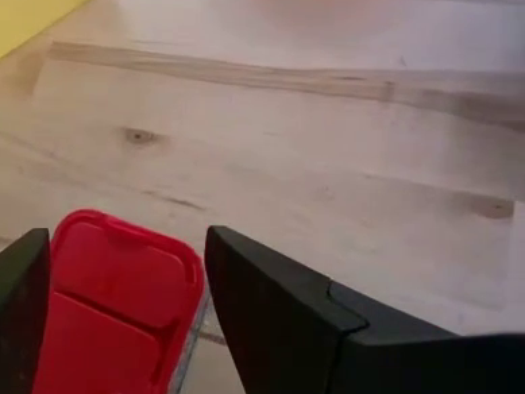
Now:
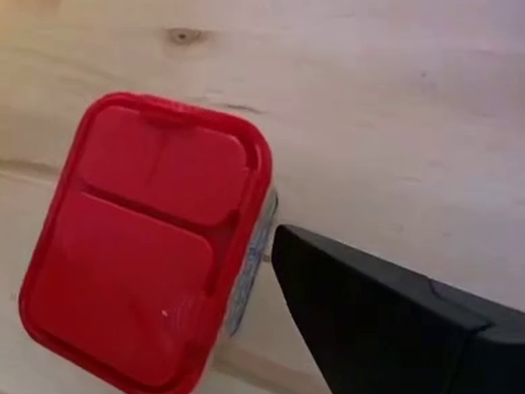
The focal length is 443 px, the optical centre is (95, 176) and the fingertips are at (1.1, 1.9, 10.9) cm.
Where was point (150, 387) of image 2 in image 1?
out of view
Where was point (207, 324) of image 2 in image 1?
out of view
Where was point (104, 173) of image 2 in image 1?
[75, 279]
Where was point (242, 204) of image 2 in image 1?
[181, 312]
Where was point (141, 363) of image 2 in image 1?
out of view
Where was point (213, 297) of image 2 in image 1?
[157, 385]
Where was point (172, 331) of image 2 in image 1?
out of view
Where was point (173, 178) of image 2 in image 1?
[129, 287]
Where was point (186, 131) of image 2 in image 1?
[140, 249]
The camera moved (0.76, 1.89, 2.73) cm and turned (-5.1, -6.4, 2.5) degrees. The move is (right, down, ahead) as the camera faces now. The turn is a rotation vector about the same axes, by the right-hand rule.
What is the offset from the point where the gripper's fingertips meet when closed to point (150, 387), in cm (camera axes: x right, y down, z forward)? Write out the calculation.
Same point in image 1: out of view, so can't triangulate
Estimated depth ≈ 9.3 cm
Right of the camera = (x - centre x) * depth / focal length = (150 - 95) * 9.3 / 443 = 1.2 cm
Down from the camera = (y - centre y) * depth / focal length = (387 - 176) * 9.3 / 443 = 4.4 cm
From the fingertips = (right, down, depth) - fingertips = (1.2, 4.4, 9.3) - (1.1, 1.9, 10.9) = (0.1, 2.5, -1.6) cm
Would the fingertips close on that exact spot? no
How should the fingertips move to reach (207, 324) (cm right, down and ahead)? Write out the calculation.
Same point in image 1: out of view, so can't triangulate
Estimated depth ≈ 9.2 cm
Right of the camera = (x - centre x) * depth / focal length = (207 - 95) * 9.2 / 443 = 2.3 cm
Down from the camera = (y - centre y) * depth / focal length = (324 - 176) * 9.2 / 443 = 3.1 cm
From the fingertips = (right, down, depth) - fingertips = (2.3, 3.1, 9.2) - (1.1, 1.9, 10.9) = (1.2, 1.2, -1.7) cm
Would the fingertips close on that exact spot? yes
